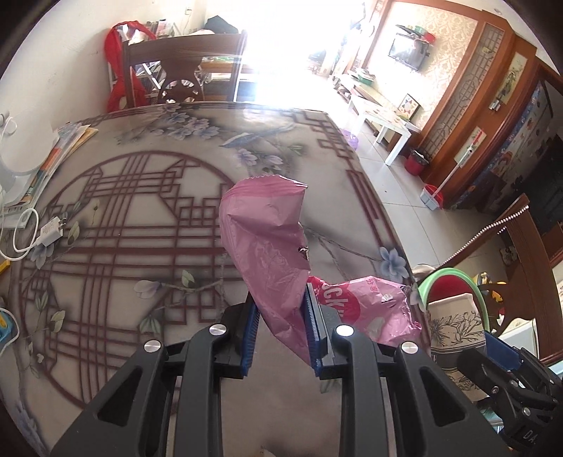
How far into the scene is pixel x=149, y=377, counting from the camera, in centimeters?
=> 4.9 cm
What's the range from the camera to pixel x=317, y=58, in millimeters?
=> 3405 mm
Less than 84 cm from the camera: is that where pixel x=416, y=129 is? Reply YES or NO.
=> NO
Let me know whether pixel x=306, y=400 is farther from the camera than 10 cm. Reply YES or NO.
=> YES
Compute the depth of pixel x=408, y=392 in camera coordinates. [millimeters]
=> 44 mm
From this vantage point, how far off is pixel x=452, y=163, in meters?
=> 1.614 m
